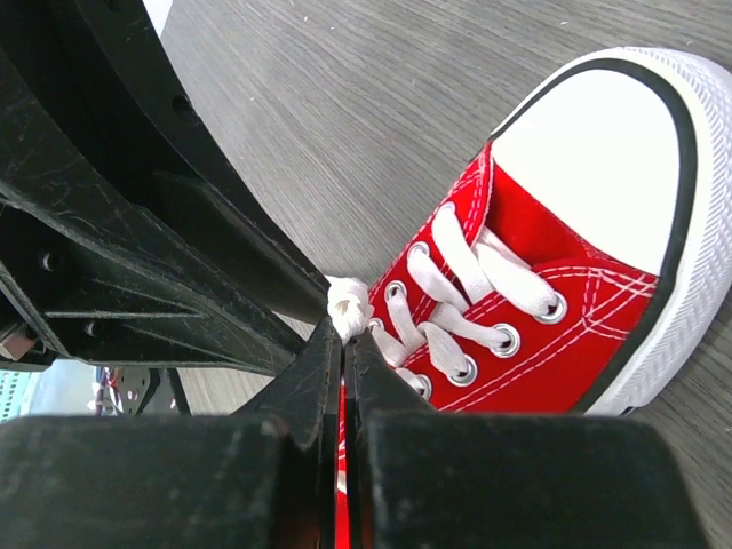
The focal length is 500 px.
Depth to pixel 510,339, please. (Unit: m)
About 0.143 m from the camera.

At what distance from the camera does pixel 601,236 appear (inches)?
About 5.2 in.

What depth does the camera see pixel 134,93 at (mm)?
About 130 mm.

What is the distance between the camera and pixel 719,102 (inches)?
That's 4.8 in.

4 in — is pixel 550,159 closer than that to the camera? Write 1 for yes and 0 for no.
0

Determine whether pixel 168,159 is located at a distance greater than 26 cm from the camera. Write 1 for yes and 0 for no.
0

